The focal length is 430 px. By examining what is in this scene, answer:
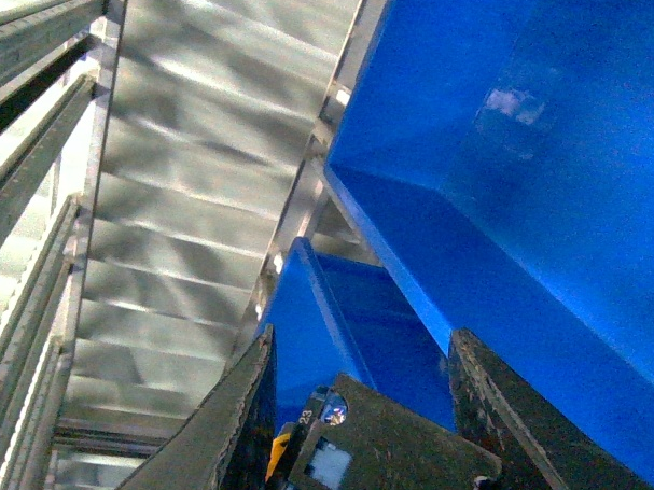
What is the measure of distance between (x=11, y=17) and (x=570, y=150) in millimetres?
613

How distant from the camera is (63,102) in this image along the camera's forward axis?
0.84 metres

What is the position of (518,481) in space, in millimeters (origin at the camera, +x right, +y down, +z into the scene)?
(30, 37, 67)

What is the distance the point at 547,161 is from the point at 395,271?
223 mm

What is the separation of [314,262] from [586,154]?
0.34m

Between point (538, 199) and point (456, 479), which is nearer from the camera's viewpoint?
point (456, 479)

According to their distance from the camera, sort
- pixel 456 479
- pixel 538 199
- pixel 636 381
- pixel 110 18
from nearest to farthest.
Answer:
pixel 456 479, pixel 636 381, pixel 538 199, pixel 110 18

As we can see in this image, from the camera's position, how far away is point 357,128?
21.95 inches

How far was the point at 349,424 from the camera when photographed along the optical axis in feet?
0.25

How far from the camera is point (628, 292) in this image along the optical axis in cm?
36.1

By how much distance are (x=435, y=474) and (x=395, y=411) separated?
0.01 m

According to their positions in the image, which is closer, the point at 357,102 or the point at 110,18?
the point at 357,102

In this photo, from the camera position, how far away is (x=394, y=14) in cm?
49.3

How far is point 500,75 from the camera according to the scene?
0.54 m

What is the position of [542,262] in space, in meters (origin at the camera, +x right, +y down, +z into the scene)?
(0.224, 0.018, 0.444)

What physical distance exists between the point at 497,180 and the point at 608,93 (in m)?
0.14

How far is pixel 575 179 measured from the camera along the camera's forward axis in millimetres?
426

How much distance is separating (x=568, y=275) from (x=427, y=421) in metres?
0.40

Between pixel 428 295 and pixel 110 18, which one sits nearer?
pixel 428 295

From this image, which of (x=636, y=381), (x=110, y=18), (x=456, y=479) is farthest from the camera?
(x=110, y=18)

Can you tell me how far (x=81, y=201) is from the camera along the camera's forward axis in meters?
1.19

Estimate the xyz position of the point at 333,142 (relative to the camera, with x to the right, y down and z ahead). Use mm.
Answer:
(9, -136, 570)

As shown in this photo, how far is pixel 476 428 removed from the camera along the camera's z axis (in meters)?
0.08
